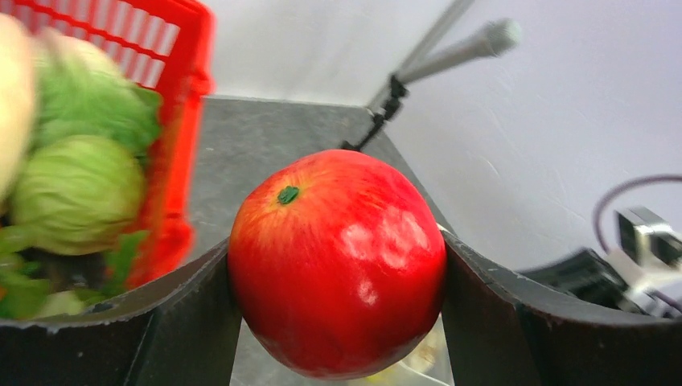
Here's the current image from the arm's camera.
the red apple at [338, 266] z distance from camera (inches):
3.7
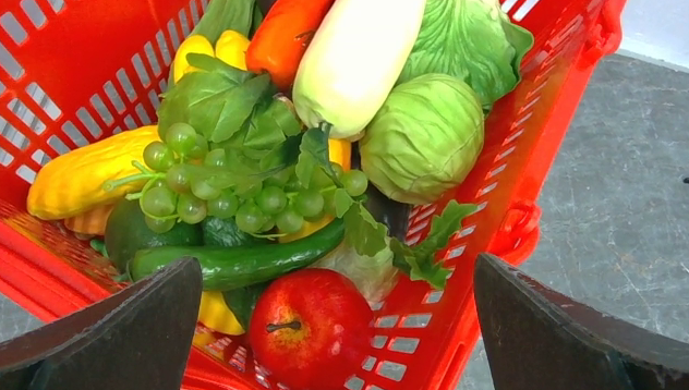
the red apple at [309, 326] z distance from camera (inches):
10.7
